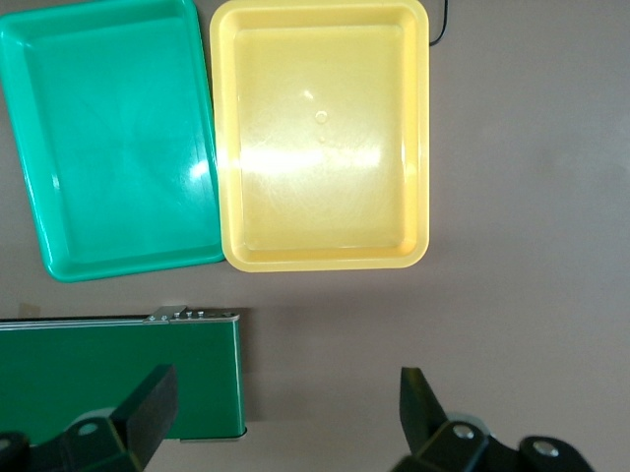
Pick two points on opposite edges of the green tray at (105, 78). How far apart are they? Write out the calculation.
Actual size ≈ 24.4 cm
Edges: (19, 150), (211, 123)
Size in the image = √((211 − 19)² + (150 − 123)²) = 194 px
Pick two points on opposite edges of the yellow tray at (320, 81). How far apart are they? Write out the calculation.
Actual size ≈ 26.3 cm
Edges: (217, 135), (427, 135)
Size in the image = 427 − 217 = 210 px
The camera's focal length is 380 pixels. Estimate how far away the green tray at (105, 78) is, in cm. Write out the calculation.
Distance = focal length × actual size ÷ size in the image = 380 × 24.4 ÷ 194 = 47.8 cm
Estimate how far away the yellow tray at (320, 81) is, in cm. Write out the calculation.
Distance = focal length × actual size ÷ size in the image = 380 × 26.3 ÷ 210 = 47.6 cm
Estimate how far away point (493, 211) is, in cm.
51.1
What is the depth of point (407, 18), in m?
0.464
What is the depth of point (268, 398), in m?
0.542
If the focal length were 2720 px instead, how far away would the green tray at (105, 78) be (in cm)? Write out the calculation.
Distance = focal length × actual size ÷ size in the image = 2720 × 24.4 ÷ 194 = 342.1 cm
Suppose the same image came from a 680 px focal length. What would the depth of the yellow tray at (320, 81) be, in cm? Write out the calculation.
Distance = focal length × actual size ÷ size in the image = 680 × 26.3 ÷ 210 = 85.2 cm
